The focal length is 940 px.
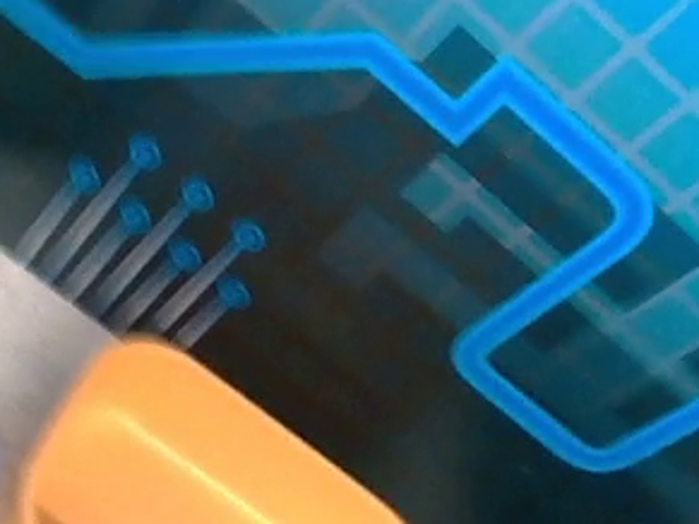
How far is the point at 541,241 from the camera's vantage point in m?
0.493

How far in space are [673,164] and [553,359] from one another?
0.132 meters

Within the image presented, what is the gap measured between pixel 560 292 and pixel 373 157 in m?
0.123

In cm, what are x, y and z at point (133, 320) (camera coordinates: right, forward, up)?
(-13.6, 57.6, -3.7)

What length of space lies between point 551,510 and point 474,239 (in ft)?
0.675

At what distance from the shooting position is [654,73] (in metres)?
0.433

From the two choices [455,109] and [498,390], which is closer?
[455,109]

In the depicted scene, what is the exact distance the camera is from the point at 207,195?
1.691 feet

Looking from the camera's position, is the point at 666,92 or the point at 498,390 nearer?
the point at 666,92

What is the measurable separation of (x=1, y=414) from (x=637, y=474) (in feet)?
1.213

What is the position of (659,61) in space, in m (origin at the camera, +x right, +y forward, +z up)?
(0.134, 0.429, 0.087)

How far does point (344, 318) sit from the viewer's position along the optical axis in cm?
54.6

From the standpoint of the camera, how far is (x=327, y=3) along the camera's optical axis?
0.441 meters

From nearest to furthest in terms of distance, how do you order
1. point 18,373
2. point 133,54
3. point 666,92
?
point 666,92 < point 133,54 < point 18,373

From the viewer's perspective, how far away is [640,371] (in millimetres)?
528

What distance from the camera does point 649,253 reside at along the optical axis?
486 mm

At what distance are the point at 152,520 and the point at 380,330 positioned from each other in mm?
168

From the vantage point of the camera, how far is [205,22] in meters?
0.456

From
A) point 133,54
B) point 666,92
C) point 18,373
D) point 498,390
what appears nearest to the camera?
point 666,92

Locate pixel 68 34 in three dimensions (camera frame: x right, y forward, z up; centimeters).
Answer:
(-14.5, 47.2, 11.7)

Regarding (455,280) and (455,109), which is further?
(455,280)

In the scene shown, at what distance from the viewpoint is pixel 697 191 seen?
0.461 meters

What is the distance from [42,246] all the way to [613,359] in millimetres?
338
